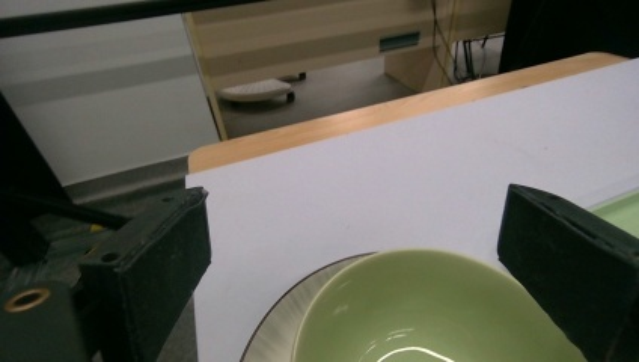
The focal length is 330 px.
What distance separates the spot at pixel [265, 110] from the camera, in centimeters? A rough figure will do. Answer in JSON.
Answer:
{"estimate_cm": 170}
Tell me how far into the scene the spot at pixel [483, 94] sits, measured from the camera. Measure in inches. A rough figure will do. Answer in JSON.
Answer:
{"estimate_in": 21}
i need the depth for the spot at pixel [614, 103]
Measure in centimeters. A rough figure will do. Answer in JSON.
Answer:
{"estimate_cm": 44}
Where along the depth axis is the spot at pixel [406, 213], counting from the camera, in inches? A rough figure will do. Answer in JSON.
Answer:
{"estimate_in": 12}
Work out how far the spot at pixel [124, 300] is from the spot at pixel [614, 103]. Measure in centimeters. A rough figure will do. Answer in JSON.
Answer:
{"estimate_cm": 59}
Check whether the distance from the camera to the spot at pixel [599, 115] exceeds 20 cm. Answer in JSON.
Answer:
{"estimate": true}
